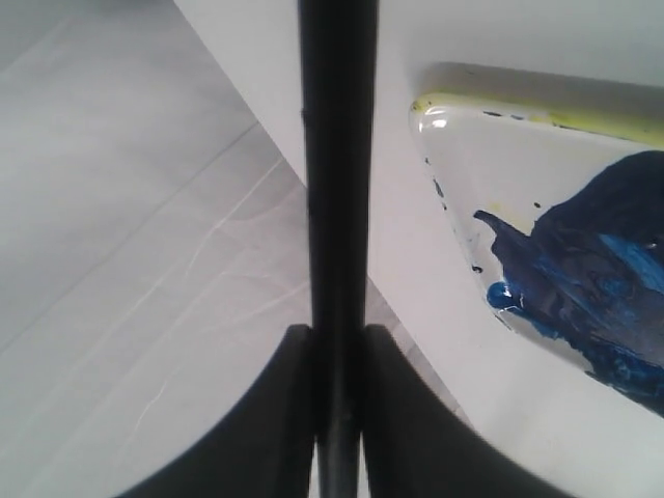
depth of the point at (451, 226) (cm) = 28.7
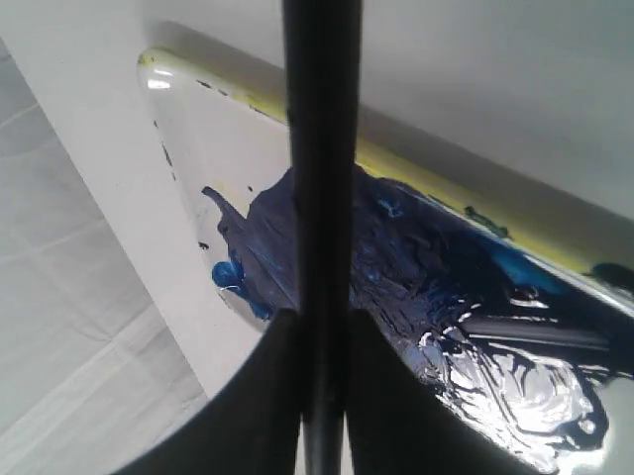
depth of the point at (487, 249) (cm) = 14.2
